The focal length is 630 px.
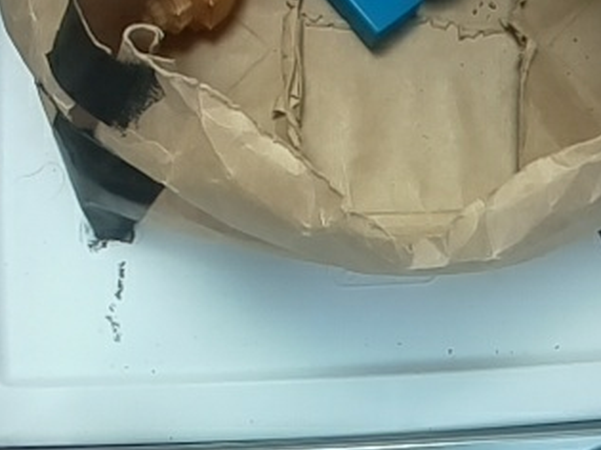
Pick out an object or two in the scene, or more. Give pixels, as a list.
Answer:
- paper bag (353,208)

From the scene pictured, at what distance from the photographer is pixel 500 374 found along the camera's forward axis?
0.881 feet

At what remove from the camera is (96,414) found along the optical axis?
0.27m

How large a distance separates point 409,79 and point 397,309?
107 millimetres

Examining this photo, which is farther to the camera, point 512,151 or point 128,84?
point 512,151

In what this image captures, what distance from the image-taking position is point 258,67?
0.29m

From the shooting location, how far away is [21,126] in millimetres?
293

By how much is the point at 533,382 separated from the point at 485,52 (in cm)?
15.2

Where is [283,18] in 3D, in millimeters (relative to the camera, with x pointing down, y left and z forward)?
(-96, 8, 298)

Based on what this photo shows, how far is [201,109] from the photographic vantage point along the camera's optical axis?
0.17 m

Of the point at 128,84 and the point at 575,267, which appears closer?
the point at 128,84

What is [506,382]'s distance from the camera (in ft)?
0.88

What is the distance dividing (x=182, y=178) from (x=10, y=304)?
154 millimetres

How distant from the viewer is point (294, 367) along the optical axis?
272 millimetres

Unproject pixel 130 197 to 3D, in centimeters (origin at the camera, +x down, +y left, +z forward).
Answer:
(-0.9, 5.3, 19.8)

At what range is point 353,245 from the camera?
163 mm

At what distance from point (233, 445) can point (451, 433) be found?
0.10 metres
